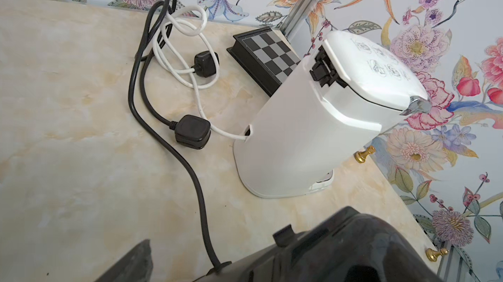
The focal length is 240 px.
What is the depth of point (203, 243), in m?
0.284
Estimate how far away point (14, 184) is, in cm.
22.5
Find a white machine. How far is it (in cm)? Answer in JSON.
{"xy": [351, 92], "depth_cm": 23.8}
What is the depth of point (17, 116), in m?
0.258
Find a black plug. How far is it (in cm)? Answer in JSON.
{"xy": [191, 129], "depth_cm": 32.6}
